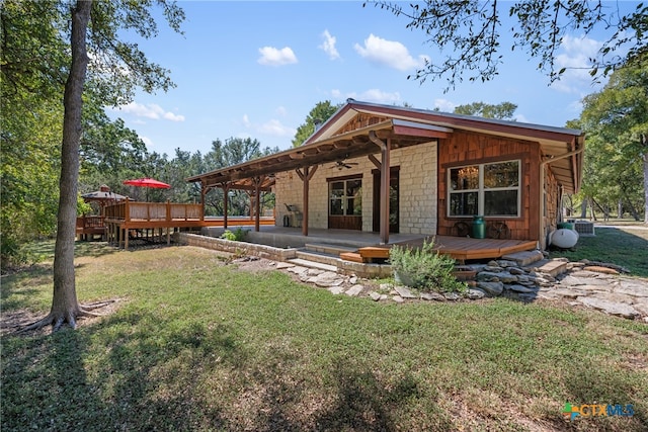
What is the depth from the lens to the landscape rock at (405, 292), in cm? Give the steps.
Edges: (394, 287), (417, 297)
Actual size parallel to the image plane ≈ 38.2 cm
Apparent size = √((417 - 394)² + (297 - 287)²) = 25 px
Focal length ≈ 300 px
Depth = focal length · actual size / apparent size = 300 · 38.2 / 25 = 458.4 cm
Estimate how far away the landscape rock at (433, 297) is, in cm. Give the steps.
Edges: (420, 295), (444, 298)
Actual size parallel to the image plane ≈ 36.9 cm
Apparent size = √((444 - 420)² + (298 - 295)²) = 24 px
Depth = focal length · actual size / apparent size = 300 · 36.9 / 24 = 461.2 cm
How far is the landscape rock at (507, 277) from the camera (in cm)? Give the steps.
Edges: (498, 276), (517, 276)
Actual size parallel to the image plane ≈ 31.0 cm
Apparent size = 517 - 498 = 19 px
Depth = focal length · actual size / apparent size = 300 · 31.0 / 19 = 489.5 cm
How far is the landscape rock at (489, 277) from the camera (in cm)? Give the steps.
Edges: (476, 276), (498, 276)
Actual size parallel to the image plane ≈ 36.8 cm
Apparent size = 498 - 476 = 22 px
Depth = focal length · actual size / apparent size = 300 · 36.8 / 22 = 501.8 cm
